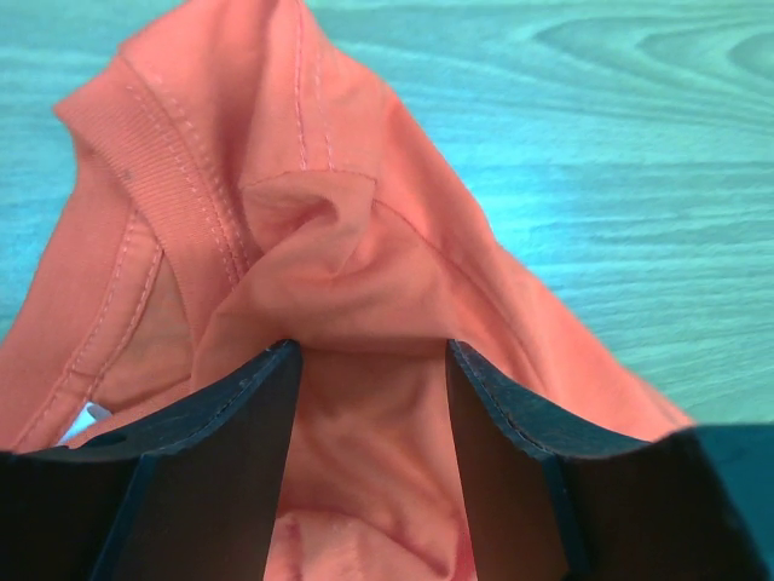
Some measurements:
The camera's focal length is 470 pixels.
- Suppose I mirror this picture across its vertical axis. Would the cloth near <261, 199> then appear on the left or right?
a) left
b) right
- b)
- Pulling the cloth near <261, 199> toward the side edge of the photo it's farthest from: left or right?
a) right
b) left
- a)
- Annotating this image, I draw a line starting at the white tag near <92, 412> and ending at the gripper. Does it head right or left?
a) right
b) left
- a)
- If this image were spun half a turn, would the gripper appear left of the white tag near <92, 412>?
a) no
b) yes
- b)
